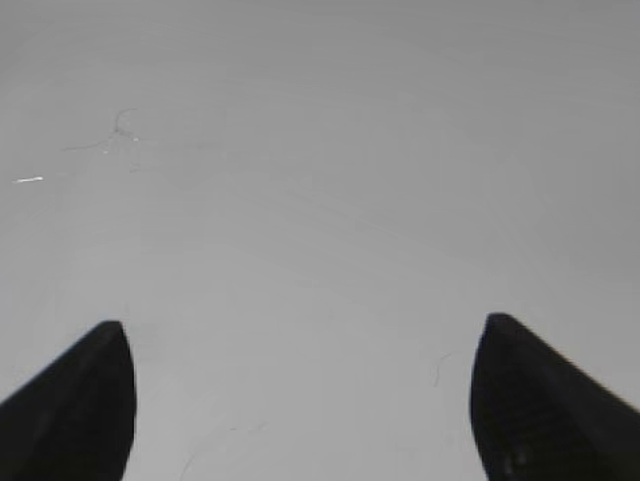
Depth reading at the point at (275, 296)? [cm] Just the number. 37.1
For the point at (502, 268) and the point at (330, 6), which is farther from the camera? point at (330, 6)
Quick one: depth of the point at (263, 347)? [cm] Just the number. 35.2
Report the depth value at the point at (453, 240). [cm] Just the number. 39.9
